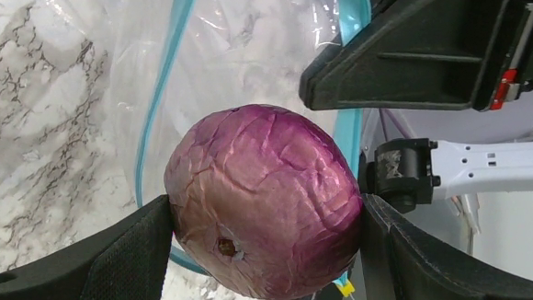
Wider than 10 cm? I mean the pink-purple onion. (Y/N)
N
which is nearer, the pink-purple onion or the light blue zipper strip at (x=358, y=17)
pink-purple onion
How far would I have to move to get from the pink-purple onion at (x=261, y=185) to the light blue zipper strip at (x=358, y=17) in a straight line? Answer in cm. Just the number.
9.0
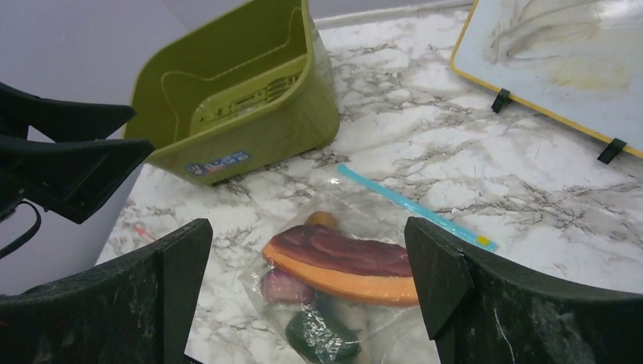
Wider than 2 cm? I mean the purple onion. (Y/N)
Y
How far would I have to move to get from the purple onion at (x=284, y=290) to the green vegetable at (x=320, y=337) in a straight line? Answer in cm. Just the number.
8.1
